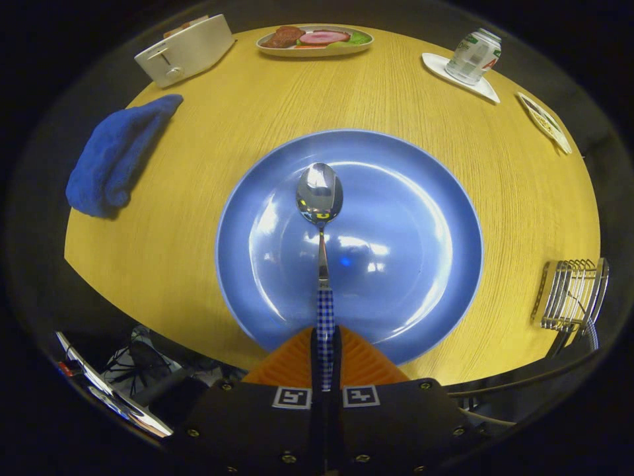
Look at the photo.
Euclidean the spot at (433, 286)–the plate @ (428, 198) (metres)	0.085
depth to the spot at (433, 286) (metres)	0.156
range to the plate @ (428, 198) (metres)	0.164
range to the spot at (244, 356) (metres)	0.167
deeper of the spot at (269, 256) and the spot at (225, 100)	spot at (225, 100)
